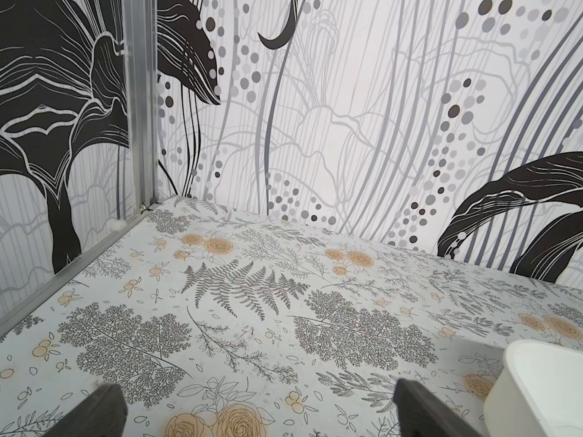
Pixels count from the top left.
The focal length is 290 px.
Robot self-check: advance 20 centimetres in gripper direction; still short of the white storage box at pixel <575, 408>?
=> no
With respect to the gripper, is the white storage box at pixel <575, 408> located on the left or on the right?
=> Right, that's it.
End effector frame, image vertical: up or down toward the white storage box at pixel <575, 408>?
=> Needs to go down.
